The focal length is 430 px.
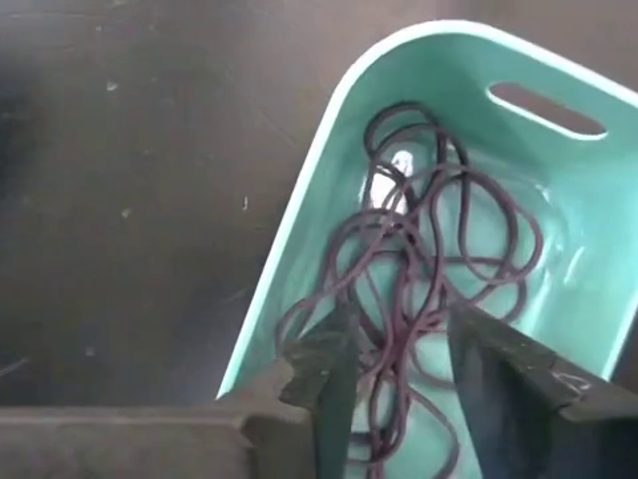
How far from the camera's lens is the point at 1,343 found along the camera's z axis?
0.15 m

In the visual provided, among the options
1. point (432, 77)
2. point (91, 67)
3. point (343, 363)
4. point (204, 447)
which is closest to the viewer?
point (204, 447)

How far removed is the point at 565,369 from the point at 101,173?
14.6 centimetres

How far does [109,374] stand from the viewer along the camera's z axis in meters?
0.16

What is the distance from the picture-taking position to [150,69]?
147 millimetres

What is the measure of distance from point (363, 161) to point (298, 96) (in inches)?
1.28

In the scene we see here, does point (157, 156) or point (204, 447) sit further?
point (157, 156)

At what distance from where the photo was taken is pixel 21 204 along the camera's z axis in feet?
0.49

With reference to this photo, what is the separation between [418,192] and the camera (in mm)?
143

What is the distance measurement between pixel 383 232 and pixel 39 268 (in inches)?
4.53

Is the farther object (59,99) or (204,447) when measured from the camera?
(59,99)

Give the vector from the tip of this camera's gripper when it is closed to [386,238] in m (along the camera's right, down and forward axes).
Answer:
(0.001, -0.020, 0.035)

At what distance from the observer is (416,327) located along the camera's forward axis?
0.15 metres

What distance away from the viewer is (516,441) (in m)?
0.07

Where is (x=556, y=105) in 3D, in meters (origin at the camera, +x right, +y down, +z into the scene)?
(0.088, -0.049, 0.150)

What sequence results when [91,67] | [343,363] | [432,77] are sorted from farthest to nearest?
[91,67] > [432,77] > [343,363]

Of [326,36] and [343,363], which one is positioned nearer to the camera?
[343,363]

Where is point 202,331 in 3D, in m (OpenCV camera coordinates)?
(-0.040, 0.033, 0.156)

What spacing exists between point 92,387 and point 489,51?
0.533 ft

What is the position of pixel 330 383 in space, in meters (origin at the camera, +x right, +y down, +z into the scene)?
(0.002, 0.022, 0.066)

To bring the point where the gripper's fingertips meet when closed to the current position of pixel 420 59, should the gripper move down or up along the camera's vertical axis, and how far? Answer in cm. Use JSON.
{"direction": "up", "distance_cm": 6.2}

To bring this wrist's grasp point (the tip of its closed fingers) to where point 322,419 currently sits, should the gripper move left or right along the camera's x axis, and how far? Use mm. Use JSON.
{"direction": "left", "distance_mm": 21}

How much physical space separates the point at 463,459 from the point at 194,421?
0.14 metres

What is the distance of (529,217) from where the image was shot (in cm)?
14.7

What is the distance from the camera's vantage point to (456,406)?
0.502 feet

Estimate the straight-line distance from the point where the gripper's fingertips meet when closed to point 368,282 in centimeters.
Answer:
3.8

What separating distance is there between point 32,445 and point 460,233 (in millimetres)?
137
